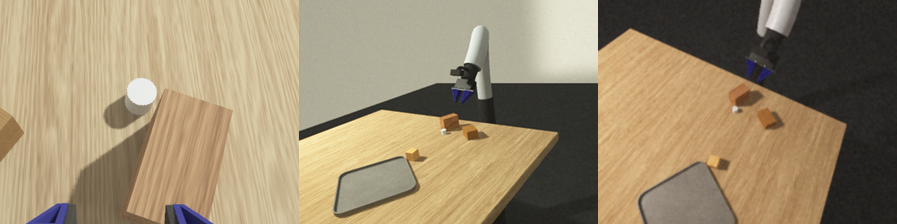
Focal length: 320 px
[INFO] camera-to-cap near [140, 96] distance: 0.22 m
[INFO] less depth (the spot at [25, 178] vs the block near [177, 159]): the block near [177, 159]
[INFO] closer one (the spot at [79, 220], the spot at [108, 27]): the spot at [79, 220]
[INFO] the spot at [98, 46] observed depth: 0.25 m
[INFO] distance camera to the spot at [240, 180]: 0.22 m
